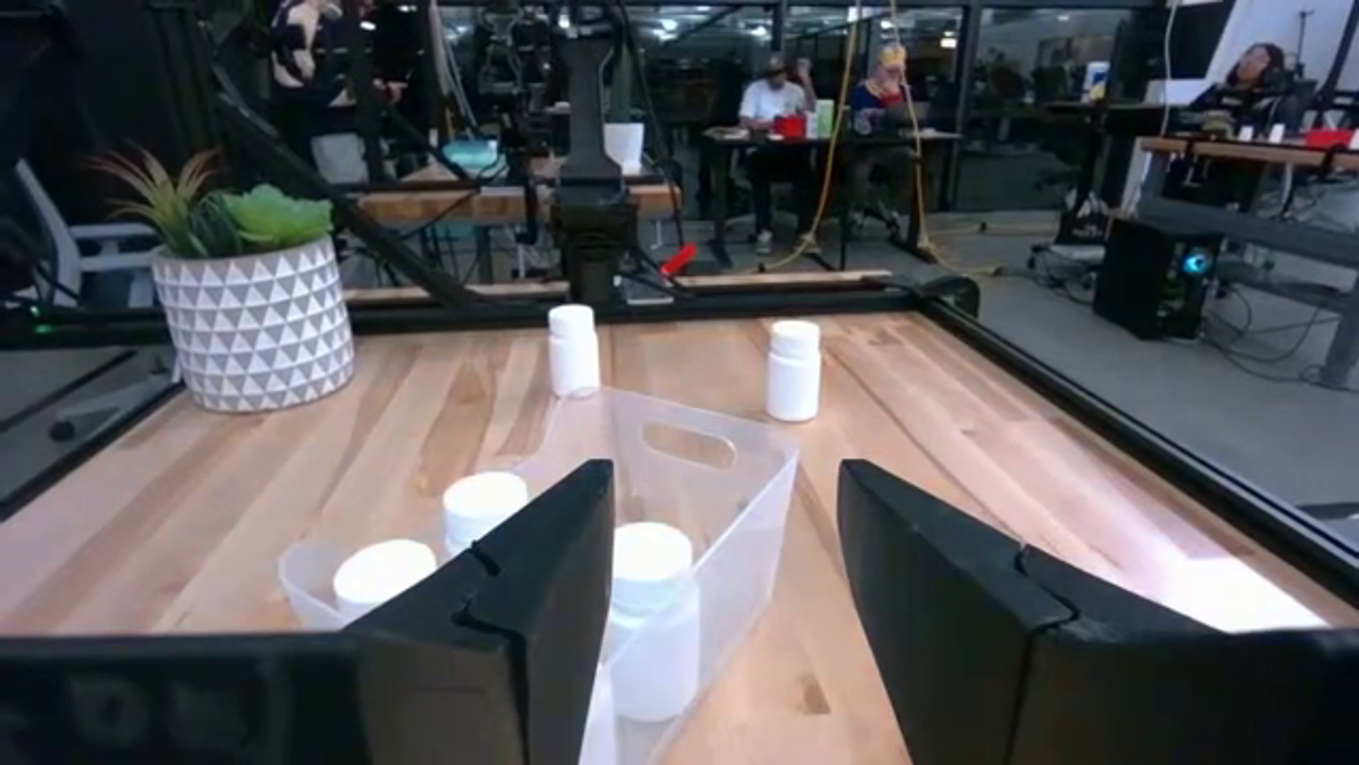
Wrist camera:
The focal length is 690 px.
To avoid crossing, the arm entering from the image's right edge should take which object, the bottle seen at (x=795, y=338) or the round white cap seen at (x=489, y=496)?
the bottle
Reading across the image the way English is read, which one comes earlier, the bottle seen at (x=795, y=338) or the round white cap seen at (x=489, y=496)?
the round white cap
If a photographer sorted just the bottle seen at (x=795, y=338) and the round white cap seen at (x=489, y=496) into near and far layers, would the round white cap seen at (x=489, y=496) go in the background or the foreground?
the foreground
For which would a laser rangefinder at the camera measure a longer light flight time: the round white cap seen at (x=489, y=496) or the bottle seen at (x=795, y=338)?
the bottle
